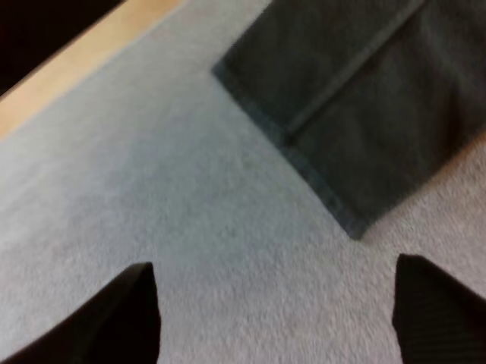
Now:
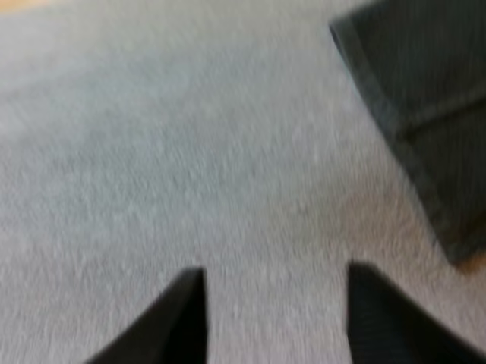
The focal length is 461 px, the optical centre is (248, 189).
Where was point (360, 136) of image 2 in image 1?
[259, 155]
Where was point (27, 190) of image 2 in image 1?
[42, 281]
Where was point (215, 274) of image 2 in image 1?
[181, 307]
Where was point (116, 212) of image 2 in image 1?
[103, 279]
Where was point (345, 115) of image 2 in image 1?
[243, 141]
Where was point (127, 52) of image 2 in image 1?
[83, 146]
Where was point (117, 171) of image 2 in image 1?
[97, 245]
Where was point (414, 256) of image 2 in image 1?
[320, 244]
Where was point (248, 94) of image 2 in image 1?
[171, 149]
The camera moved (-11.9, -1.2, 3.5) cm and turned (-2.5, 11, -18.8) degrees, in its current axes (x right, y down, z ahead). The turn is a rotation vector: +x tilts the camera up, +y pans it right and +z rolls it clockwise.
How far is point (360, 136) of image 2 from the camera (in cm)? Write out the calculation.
Match in image 1: (259, 155)
Lens distortion: small
Without the rotation = (259, 155) rotated by (2.5, -11, 18.8) degrees = (185, 125)
Disparity in x = 185 - 360 = -175 px
Pixels from centre = 185 - 248 = -63 px
Depth = (focal length * move right - pixels from centre * move ahead) / disparity = (461 * (-11.9) - (-63) * 3.5) / (-175) = (-5485.9 - (-220.5)) / (-175) = -5265.4 / (-175) = 30.1 cm
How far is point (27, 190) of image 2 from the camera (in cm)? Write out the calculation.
Match in image 1: (42, 281)
Lens distortion: small
Without the rotation = (42, 281) rotated by (2.5, -11, 18.8) degrees = (-91, 176)
Disparity in x = -91 - 27 = -118 px
Pixels from centre = -91 - 248 = -339 px
Depth = (focal length * move right - pixels from centre * move ahead) / disparity = (461 * (-11.9) - (-339) * 3.5) / (-118) = (-5485.9 - (-1186.5)) / (-118) = -4299.4 / (-118) = 36.4 cm
